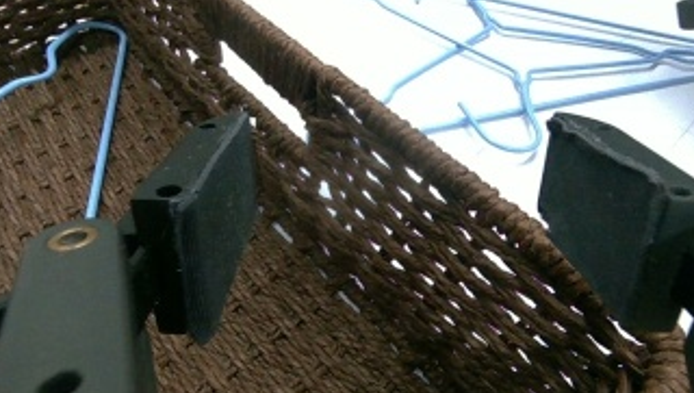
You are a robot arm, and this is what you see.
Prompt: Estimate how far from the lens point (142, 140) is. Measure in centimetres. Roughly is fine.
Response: 29cm

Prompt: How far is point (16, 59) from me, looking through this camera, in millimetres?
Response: 319mm

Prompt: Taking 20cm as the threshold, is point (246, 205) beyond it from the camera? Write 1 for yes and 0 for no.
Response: 0

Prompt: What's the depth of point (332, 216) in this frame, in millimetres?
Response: 214mm

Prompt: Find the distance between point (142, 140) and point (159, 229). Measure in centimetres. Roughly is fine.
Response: 24cm

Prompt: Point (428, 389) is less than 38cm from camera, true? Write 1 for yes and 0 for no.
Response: 1

